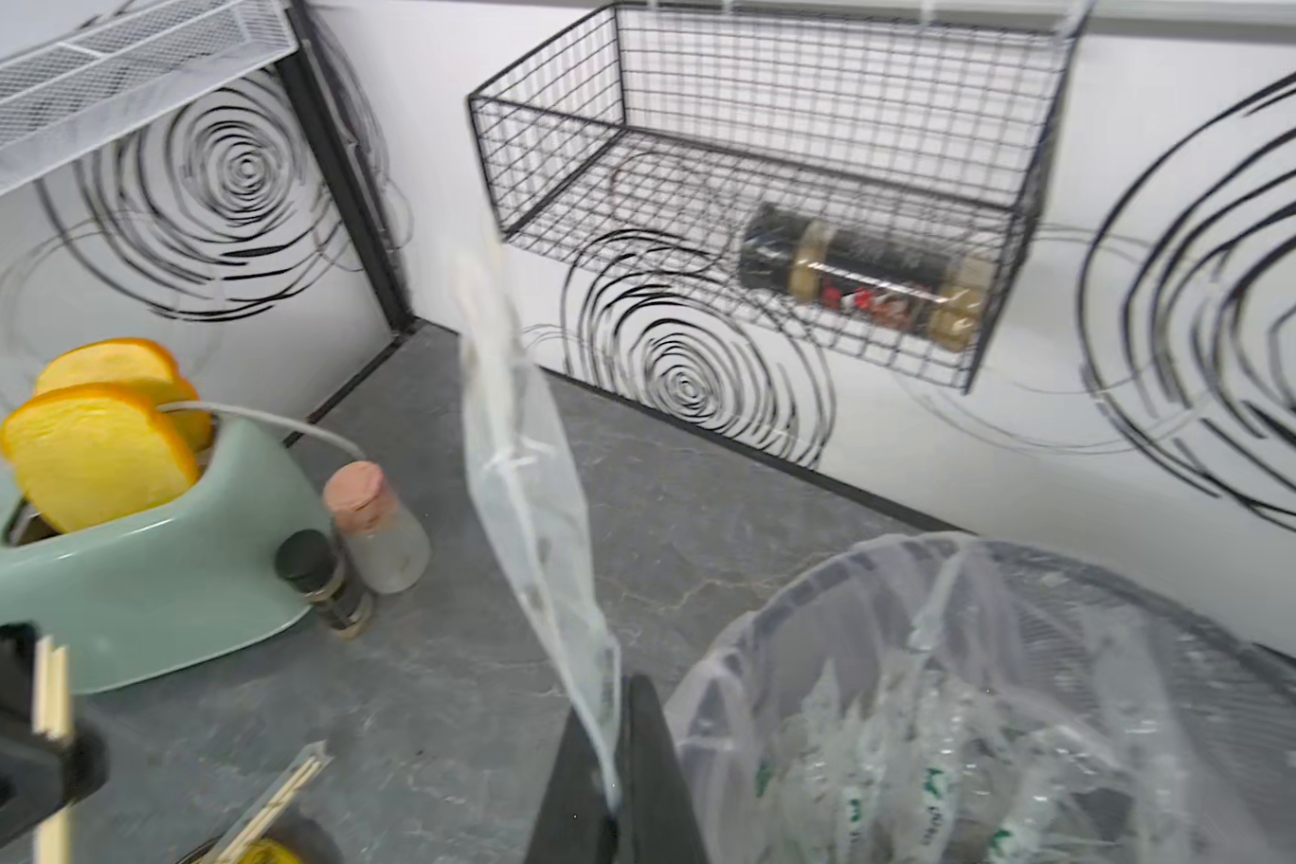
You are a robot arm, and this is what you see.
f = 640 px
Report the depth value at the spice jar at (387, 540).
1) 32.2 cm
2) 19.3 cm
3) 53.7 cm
3) 53.7 cm
